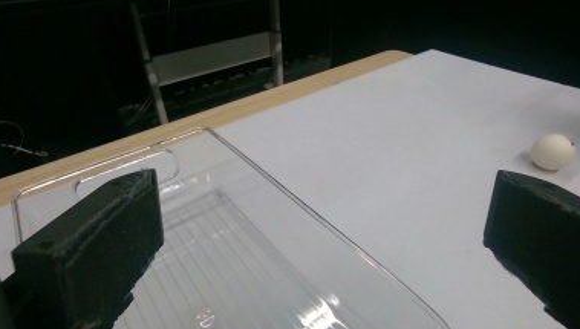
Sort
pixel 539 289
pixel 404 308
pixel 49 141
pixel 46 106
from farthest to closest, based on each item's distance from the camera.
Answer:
pixel 49 141
pixel 46 106
pixel 404 308
pixel 539 289

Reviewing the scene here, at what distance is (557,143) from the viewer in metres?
0.353

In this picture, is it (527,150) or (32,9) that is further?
(32,9)

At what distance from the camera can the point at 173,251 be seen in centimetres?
30.0

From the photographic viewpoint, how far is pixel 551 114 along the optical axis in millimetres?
477

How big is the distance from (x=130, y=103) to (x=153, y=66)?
0.268 metres

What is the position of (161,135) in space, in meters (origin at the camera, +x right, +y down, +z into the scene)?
(-0.199, -0.045, 0.516)

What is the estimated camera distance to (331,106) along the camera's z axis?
52.1cm

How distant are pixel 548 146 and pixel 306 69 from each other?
2.401 metres

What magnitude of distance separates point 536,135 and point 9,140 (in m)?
1.716

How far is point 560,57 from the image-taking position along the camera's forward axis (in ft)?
2.275

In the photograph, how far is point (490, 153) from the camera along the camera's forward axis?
15.93 inches

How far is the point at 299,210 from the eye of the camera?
9.26 inches

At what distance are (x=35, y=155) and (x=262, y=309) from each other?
5.081ft

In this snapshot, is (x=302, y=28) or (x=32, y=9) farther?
(x=302, y=28)

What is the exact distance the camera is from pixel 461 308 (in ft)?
0.821

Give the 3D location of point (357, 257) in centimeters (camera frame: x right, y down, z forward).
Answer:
(5.9, 8.1, 29.0)
